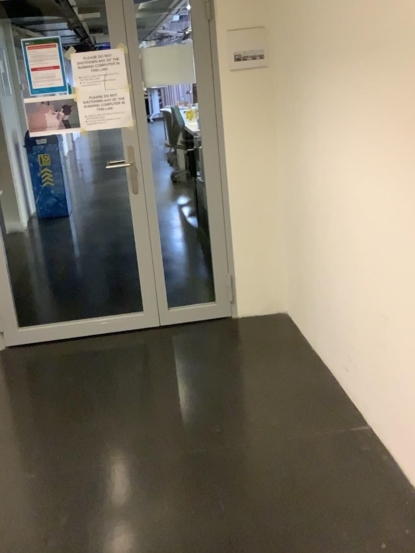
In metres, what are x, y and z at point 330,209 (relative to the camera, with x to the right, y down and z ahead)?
(0.56, -0.30, 2.92)

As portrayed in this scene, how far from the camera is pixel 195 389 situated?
10.6 ft

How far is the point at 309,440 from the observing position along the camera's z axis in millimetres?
2727

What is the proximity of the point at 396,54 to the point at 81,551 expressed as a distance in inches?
76.7

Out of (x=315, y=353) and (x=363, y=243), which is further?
(x=315, y=353)

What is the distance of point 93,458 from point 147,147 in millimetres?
1784

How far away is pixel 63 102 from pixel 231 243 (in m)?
1.28

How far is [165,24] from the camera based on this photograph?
11.7ft

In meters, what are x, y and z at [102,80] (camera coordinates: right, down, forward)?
(-0.59, -1.09, 3.52)

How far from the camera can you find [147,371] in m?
3.45

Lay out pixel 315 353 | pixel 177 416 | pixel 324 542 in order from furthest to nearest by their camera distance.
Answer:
1. pixel 315 353
2. pixel 177 416
3. pixel 324 542

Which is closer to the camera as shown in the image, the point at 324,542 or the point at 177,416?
the point at 324,542

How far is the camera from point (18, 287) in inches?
152

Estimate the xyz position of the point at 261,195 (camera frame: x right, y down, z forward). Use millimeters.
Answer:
(324, -489, 3826)

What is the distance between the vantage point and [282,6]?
3.23 m

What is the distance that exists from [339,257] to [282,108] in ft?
3.50

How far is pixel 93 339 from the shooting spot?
392cm

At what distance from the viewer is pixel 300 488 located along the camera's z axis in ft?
8.00

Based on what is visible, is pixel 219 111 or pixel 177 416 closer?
pixel 177 416

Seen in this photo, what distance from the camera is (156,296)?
3.97 metres

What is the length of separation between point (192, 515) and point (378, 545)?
64cm

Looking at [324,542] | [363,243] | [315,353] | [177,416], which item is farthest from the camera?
[315,353]

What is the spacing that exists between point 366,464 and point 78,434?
4.12 ft
